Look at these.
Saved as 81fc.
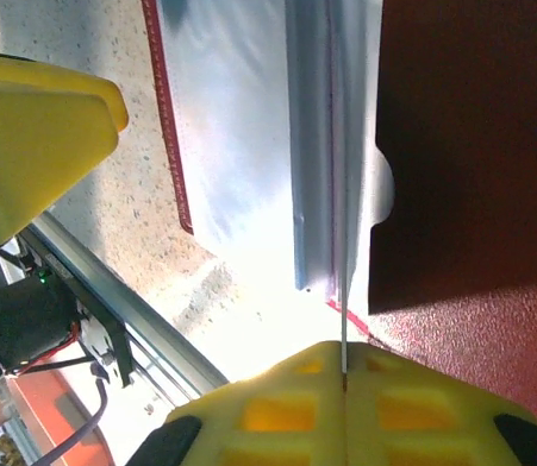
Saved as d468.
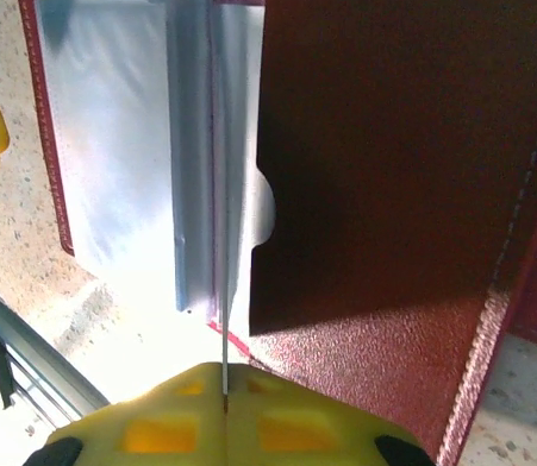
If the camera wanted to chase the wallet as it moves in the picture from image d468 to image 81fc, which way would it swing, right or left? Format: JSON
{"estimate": "right"}
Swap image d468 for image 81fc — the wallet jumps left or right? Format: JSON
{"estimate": "right"}
